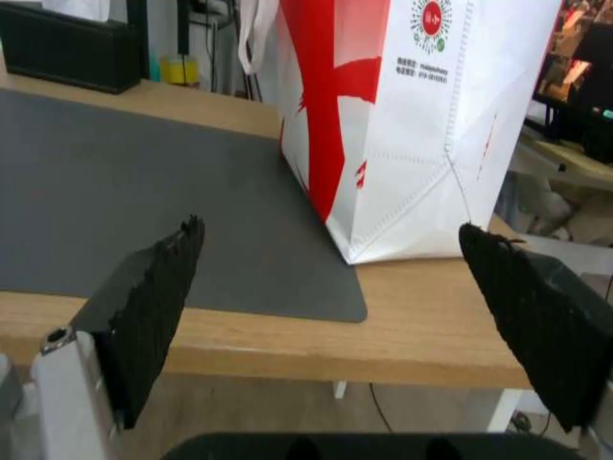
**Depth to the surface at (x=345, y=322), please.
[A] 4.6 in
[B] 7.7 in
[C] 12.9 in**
[C]

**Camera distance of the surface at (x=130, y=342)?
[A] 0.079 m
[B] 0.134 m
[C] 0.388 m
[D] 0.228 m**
[A]

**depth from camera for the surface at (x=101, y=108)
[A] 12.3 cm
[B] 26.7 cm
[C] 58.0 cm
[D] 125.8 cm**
[C]

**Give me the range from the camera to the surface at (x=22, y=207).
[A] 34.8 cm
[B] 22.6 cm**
[A]

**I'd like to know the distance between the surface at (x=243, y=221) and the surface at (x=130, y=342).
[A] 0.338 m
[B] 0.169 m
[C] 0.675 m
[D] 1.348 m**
[A]

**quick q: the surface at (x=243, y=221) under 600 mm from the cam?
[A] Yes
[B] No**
[A]

